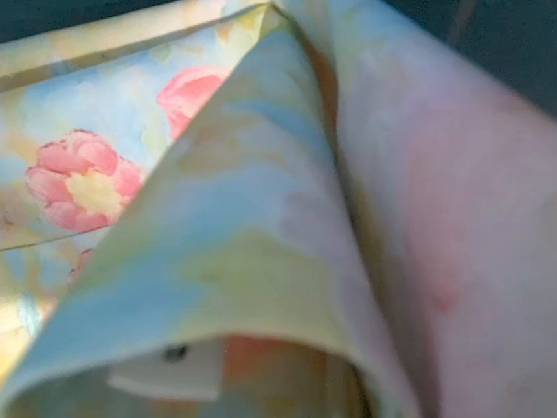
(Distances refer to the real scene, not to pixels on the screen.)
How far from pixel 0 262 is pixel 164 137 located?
9.7cm

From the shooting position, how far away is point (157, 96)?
0.169m

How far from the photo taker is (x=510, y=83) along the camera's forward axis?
0.143 m

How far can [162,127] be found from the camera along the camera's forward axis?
173 millimetres

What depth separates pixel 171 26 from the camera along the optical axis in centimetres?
16.3

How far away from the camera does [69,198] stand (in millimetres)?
197

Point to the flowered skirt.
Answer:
(256, 218)

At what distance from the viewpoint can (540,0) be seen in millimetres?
131

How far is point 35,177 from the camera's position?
0.643ft

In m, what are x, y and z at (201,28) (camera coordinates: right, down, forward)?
(-0.025, -0.059, 0.162)

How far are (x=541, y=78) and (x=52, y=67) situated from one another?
0.178 m

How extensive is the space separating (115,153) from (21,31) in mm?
52

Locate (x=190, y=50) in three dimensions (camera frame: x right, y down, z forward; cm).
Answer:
(-2.9, -5.1, 16.1)

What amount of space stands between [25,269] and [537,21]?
0.227m

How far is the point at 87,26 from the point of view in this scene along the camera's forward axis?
0.570 feet
